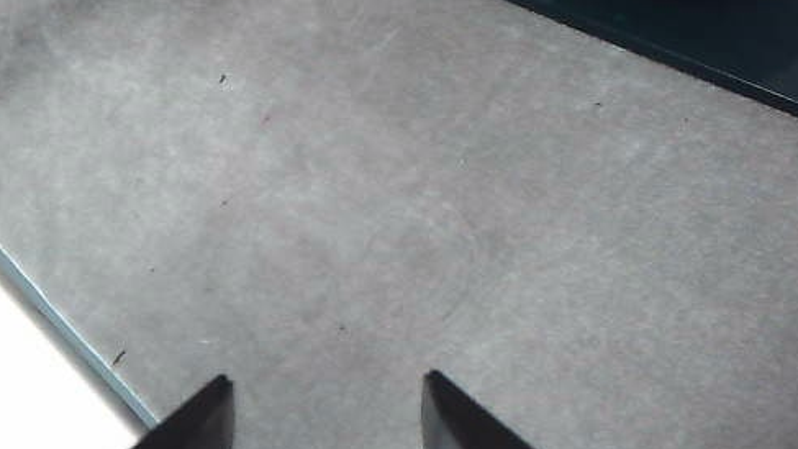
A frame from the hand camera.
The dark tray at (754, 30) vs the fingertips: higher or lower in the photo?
higher
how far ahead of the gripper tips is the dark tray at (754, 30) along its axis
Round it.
~20 centimeters
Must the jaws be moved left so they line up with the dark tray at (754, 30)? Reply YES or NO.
NO
